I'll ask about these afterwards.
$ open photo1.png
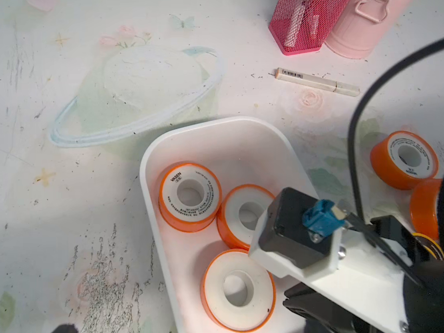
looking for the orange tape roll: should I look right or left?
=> right
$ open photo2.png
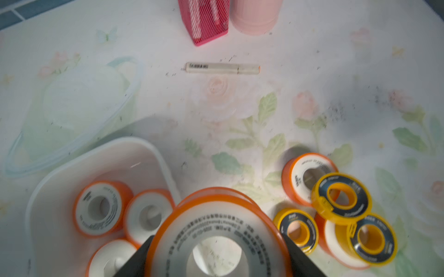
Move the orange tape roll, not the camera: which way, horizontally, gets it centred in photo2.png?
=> right
